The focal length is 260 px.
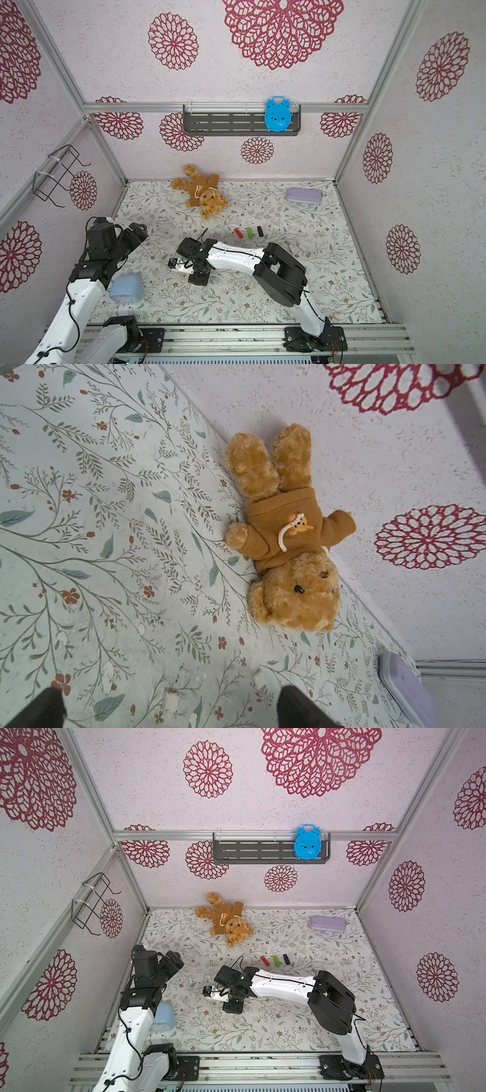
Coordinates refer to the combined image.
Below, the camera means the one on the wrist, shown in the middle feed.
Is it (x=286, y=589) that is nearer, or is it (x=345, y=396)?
(x=286, y=589)

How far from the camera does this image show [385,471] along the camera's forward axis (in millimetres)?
549

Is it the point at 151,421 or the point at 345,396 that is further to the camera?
the point at 345,396

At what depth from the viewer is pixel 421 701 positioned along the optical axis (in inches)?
28.00

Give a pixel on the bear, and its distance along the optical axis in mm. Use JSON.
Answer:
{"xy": [288, 534], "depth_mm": 438}

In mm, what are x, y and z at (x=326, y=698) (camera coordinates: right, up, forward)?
(137, -249, 486)

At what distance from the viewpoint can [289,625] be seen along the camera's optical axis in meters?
0.418

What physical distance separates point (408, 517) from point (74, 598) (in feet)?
2.057

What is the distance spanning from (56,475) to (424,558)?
2.408ft

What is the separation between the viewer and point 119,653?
9.59 inches

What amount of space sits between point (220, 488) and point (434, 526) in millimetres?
440

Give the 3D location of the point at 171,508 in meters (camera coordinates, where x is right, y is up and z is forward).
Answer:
(-0.105, 0.051, 0.359)

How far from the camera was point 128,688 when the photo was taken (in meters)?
0.241

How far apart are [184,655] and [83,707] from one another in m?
0.123

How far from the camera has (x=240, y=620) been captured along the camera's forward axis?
392mm

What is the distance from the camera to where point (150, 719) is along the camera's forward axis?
0.816ft

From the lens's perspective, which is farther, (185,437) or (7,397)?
(185,437)

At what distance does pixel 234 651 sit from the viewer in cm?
36.4
